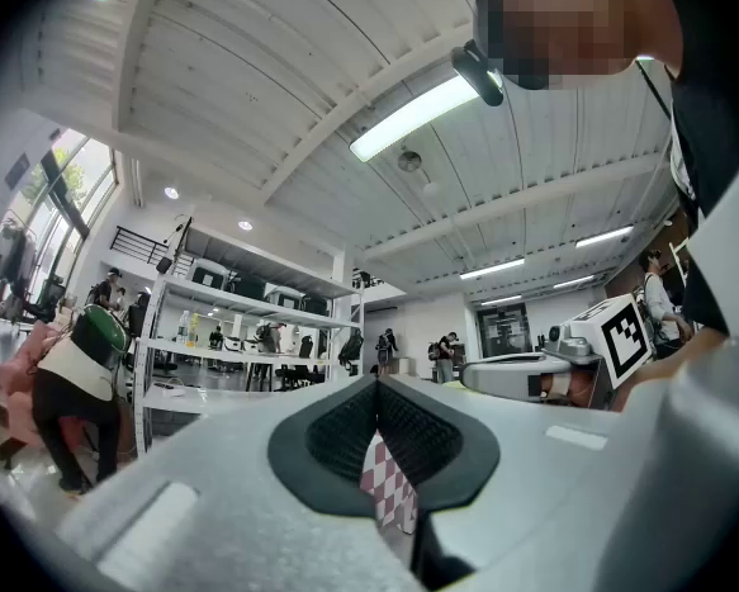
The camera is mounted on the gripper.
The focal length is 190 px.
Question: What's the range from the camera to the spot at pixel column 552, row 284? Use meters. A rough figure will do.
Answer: Somewhere near 4.87 meters.

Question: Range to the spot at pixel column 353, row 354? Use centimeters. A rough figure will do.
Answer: Around 213 centimeters.

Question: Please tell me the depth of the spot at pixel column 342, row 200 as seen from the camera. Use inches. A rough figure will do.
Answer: I'd estimate 94 inches.

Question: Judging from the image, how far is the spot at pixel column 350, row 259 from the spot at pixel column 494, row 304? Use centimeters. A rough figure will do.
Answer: Approximately 591 centimeters.

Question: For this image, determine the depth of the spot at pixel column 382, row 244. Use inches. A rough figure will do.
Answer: Close to 133 inches.

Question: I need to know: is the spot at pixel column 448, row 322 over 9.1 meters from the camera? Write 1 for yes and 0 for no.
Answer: 0

